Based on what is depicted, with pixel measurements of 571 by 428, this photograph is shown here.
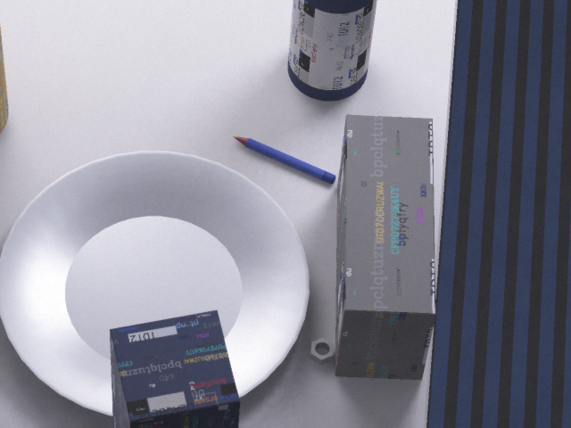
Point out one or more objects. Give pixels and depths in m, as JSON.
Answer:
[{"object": "pen", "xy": [287, 160], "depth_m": 1.711}, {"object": "box", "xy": [384, 248], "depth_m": 1.568}]

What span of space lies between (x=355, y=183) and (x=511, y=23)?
55.33 inches

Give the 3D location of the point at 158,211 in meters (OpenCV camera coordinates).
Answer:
(-0.095, -0.002, 1.683)

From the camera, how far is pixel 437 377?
267.6 cm

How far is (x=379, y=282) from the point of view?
1.554 meters

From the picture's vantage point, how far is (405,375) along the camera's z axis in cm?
161.8

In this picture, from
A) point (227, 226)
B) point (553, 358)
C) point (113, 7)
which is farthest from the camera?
point (553, 358)

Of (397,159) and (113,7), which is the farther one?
(113,7)

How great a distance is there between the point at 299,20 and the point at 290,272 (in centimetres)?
19.1

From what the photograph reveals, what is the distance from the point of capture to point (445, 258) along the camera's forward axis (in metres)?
2.764

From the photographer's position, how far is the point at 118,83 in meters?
1.750

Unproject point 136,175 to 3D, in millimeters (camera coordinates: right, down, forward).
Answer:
(-111, -29, 1688)

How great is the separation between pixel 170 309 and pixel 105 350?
0.058 metres

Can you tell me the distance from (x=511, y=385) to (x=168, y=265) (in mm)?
1087

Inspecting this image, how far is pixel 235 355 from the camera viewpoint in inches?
63.65

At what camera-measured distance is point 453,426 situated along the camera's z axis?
8.669 feet

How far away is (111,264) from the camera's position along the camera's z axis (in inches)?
65.30

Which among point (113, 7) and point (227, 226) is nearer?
point (227, 226)
